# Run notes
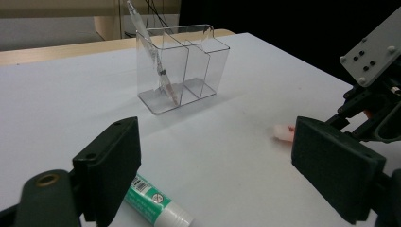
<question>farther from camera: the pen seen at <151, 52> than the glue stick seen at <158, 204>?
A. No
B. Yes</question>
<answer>B</answer>
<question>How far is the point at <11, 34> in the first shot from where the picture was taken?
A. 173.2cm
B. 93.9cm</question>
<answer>A</answer>
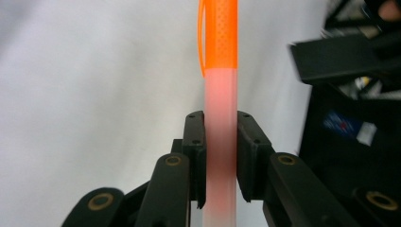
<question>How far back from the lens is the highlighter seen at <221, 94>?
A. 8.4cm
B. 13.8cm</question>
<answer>A</answer>
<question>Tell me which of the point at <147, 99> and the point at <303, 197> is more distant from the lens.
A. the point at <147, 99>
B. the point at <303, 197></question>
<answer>A</answer>
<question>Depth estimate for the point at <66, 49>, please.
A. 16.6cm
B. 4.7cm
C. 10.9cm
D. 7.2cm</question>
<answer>A</answer>
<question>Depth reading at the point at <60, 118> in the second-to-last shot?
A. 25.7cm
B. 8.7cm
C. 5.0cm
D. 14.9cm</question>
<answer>A</answer>
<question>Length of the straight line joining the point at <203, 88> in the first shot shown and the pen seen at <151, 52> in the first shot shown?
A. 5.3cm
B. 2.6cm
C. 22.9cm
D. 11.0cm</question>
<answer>D</answer>
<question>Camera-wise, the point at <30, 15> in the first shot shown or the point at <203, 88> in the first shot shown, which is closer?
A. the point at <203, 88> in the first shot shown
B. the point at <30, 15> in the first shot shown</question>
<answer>A</answer>
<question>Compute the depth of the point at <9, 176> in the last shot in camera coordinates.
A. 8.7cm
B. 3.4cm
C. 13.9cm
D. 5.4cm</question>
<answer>C</answer>
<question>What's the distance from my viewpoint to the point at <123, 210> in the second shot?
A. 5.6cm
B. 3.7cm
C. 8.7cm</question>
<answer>A</answer>
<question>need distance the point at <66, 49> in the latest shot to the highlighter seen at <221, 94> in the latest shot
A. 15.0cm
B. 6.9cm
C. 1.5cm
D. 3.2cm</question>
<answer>A</answer>
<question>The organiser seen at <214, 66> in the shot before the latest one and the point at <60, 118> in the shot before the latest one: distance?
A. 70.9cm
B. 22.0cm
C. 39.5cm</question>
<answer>B</answer>
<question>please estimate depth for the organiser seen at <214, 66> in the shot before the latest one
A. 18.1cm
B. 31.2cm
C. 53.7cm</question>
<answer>B</answer>
